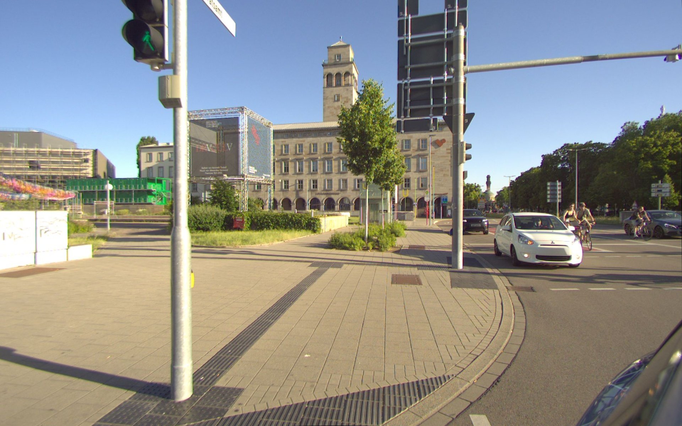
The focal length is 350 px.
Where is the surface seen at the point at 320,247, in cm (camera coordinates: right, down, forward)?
(-58, 138, 1310)

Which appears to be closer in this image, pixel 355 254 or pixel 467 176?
pixel 467 176

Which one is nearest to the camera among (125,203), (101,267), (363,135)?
(101,267)

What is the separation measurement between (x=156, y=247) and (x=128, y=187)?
252 feet

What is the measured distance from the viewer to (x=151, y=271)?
8409 millimetres

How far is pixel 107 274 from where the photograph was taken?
315 inches

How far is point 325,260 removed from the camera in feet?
33.8

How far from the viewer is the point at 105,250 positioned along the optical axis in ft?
43.0

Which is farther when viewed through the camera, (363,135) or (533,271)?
(363,135)

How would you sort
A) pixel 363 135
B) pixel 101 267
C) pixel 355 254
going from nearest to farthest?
1. pixel 101 267
2. pixel 355 254
3. pixel 363 135

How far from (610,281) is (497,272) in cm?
220

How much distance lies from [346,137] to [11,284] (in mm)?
10428

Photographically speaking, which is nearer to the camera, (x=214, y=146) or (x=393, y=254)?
(x=393, y=254)

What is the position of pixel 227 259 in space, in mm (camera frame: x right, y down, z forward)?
(-3175, 1419, 10279)

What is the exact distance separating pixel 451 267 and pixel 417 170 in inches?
2768

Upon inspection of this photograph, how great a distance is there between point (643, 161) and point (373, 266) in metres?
74.7

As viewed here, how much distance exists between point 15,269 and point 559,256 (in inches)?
537

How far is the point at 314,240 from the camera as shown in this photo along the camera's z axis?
1576 centimetres

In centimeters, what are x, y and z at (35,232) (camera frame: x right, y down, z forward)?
(-809, 62, 948)

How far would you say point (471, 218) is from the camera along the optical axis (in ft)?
76.1

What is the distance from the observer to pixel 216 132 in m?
26.5

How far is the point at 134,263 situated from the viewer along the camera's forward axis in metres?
9.45

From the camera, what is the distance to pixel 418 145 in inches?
3040
